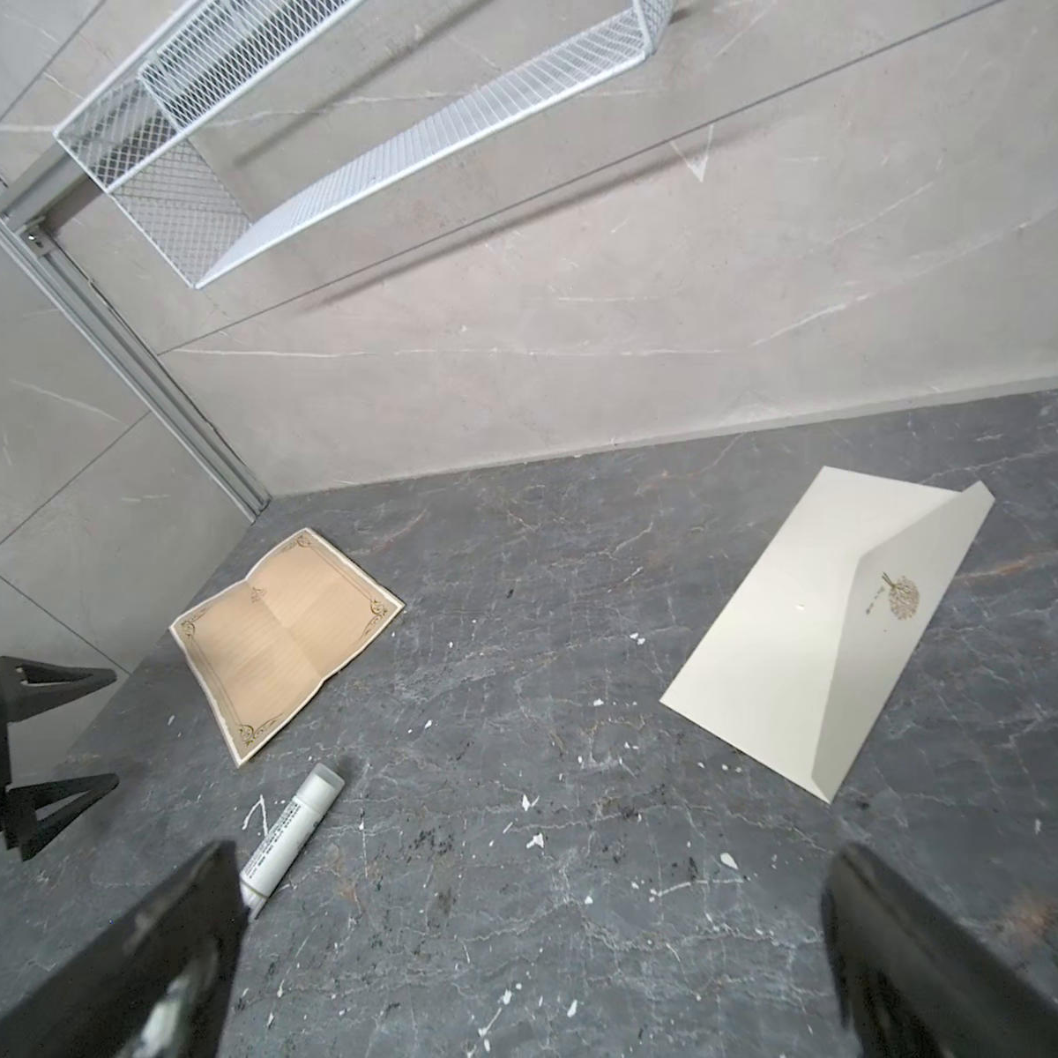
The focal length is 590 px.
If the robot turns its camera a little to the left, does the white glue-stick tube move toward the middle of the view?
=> yes
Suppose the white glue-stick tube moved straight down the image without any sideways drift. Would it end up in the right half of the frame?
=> no
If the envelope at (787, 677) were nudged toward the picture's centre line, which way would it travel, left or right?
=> left
